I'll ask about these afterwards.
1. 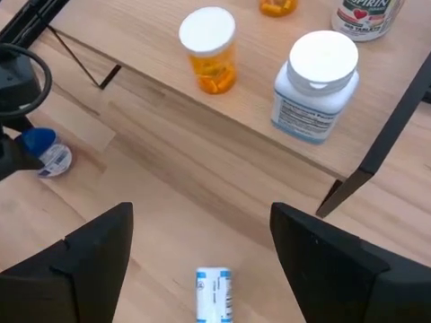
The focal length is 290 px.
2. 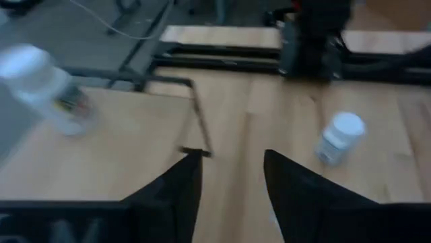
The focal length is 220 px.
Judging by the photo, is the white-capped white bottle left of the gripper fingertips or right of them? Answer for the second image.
left
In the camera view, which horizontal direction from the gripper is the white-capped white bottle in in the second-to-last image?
right
